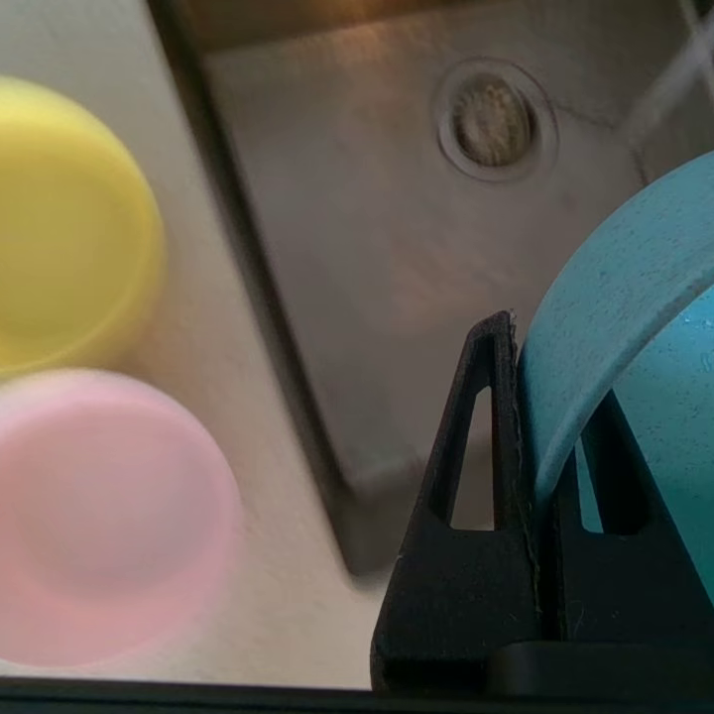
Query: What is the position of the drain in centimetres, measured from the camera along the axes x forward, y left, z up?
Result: (62.1, -4.6, 23.0)
